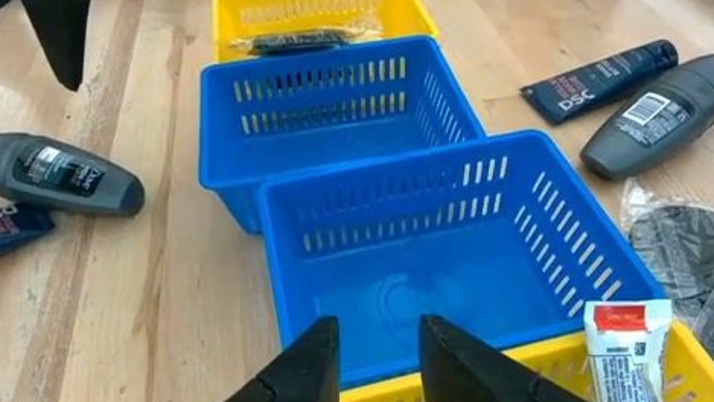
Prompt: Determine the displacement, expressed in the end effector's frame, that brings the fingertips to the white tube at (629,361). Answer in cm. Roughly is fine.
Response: 10 cm to the right; 4 cm down; 5 cm forward.

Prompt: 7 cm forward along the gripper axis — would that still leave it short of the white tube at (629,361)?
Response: Nope.

